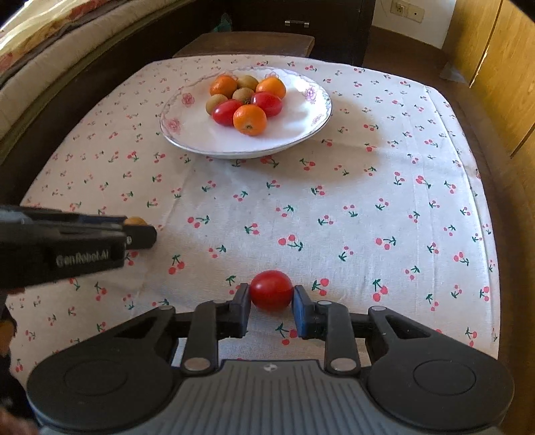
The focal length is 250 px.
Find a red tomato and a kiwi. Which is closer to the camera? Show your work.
Red tomato: at (272, 289), depth ≈ 13.5 cm
Kiwi: at (218, 98), depth ≈ 25.1 cm
Comparison: 13.5 < 25.1
Answer: red tomato
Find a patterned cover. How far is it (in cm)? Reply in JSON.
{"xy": [374, 210], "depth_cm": 20.8}
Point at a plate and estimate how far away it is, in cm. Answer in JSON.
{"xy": [186, 124], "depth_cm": 25.3}
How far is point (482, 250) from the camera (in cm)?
17.9
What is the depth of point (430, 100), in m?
0.298
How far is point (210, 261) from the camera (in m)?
0.191
